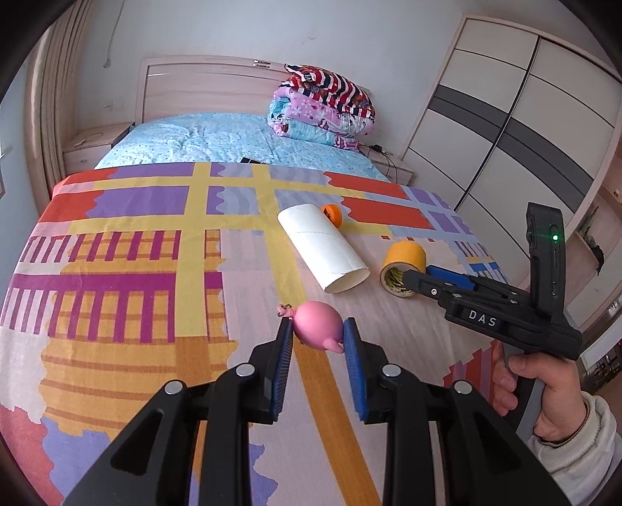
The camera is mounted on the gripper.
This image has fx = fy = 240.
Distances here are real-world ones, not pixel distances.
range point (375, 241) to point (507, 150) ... 1.819 m.
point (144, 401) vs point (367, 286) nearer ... Point (144, 401).
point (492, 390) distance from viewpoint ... 0.195 m.
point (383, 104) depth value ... 1.698 m.
